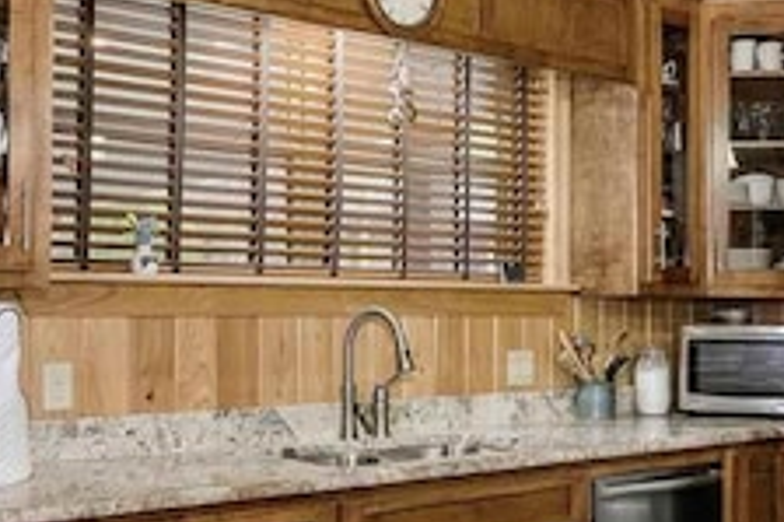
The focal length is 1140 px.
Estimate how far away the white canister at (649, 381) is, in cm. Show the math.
Edges: (650, 346), (653, 417)
Real span ~ 25.2 cm
Apparent span = sqrt((653 - 650)**2 + (417 - 346)**2) = 71 px
Distance = focal length * real span / apparent span = 1140 * 25.2 / 71 = 404.6 cm
